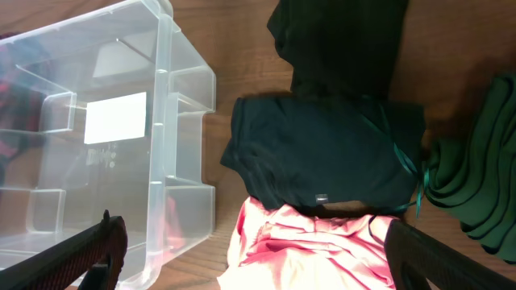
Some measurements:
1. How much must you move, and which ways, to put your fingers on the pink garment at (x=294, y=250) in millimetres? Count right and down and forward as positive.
[38, 135, 122]
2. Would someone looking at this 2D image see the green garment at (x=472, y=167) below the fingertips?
no
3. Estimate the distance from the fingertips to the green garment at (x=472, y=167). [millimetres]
215
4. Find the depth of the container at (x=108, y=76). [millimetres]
403
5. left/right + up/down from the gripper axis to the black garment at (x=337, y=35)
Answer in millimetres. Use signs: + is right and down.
[81, -61]
